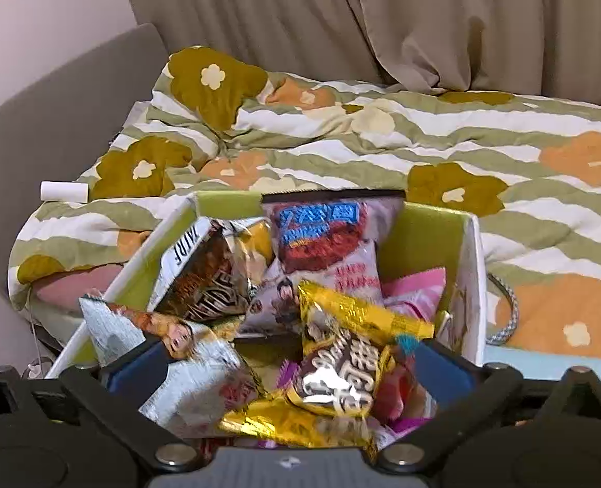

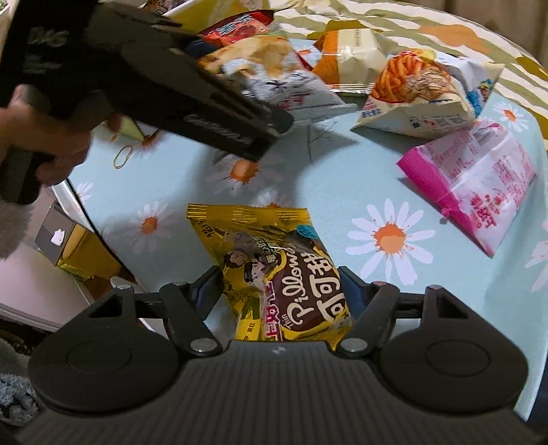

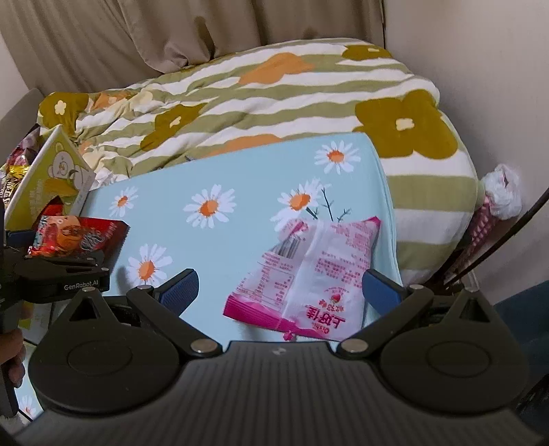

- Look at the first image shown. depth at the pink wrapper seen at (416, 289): 28.1cm.
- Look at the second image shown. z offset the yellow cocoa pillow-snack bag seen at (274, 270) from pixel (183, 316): 4.4cm.
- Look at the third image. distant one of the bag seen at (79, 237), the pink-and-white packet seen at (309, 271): The bag.
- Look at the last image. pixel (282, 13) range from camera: 99.4cm.
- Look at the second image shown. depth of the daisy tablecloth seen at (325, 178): 20.3cm.
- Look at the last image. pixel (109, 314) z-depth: 6.3cm.
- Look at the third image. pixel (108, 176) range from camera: 62.0cm.
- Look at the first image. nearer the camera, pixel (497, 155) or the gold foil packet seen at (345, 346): The gold foil packet seen at (345, 346).
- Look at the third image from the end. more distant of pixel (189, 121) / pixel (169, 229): Pixel (189, 121).
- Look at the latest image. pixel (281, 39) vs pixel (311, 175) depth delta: 84.9cm.
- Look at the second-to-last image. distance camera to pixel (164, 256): 19.8cm.
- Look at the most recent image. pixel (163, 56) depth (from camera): 102.3cm.
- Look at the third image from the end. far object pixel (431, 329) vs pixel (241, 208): Pixel (241, 208).
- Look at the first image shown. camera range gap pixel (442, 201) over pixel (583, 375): 66.5cm.
